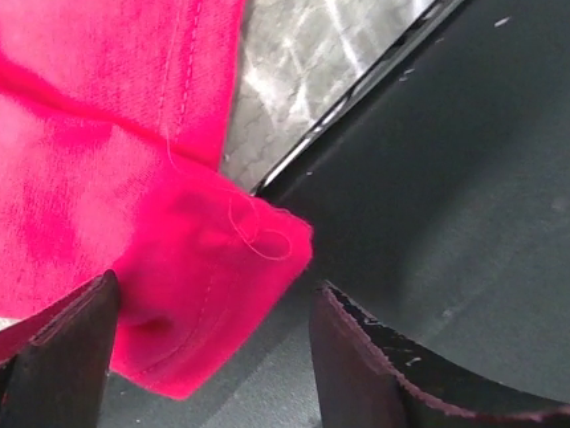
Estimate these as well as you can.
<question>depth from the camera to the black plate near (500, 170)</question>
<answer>The estimated depth of the black plate near (500, 170) from the camera is 0.15 m.</answer>
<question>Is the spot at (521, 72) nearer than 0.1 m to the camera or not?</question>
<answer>no</answer>
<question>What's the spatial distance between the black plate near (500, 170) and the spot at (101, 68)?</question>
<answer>The segment joining the black plate near (500, 170) and the spot at (101, 68) has a length of 0.11 m.</answer>
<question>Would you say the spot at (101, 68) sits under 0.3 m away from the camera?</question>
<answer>yes</answer>
